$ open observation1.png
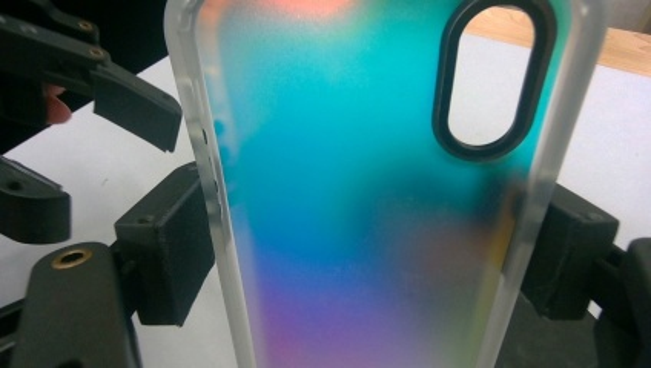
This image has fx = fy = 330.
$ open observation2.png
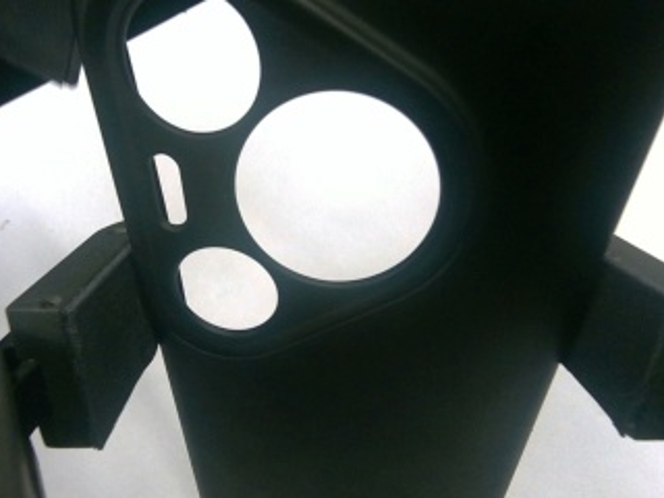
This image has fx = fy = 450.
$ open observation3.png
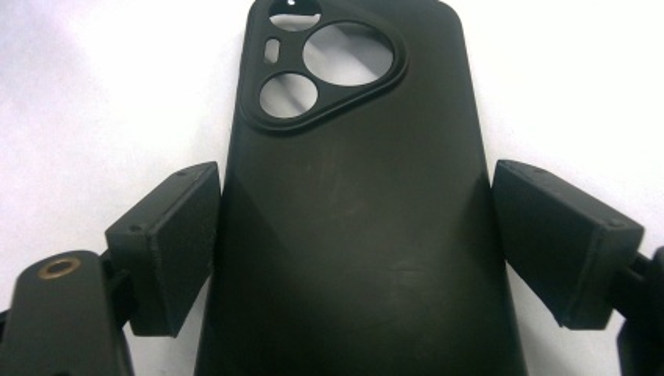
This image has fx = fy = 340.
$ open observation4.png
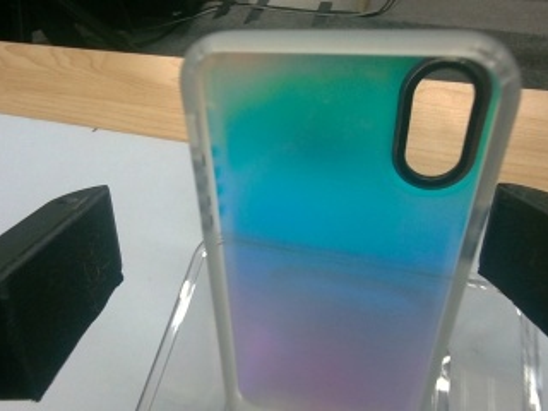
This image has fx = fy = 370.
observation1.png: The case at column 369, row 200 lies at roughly 0.074 metres from the camera.
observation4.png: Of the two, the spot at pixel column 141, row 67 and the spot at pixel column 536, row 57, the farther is the spot at pixel column 536, row 57.
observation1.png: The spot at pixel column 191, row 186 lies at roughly 0.077 metres from the camera.
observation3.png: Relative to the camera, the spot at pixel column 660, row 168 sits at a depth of 0.107 metres.
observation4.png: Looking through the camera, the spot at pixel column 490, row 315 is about 0.165 metres away.
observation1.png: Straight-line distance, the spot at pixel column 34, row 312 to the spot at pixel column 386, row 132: 0.067 metres.
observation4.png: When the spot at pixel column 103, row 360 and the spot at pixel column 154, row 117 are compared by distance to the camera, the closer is the spot at pixel column 103, row 360.
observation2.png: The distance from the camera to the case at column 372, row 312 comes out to 0.078 metres.
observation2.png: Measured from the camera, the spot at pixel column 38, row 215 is 0.277 metres away.
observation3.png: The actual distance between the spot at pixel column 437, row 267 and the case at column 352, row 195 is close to 0.026 metres.
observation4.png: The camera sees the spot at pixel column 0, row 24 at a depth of 1.214 metres.
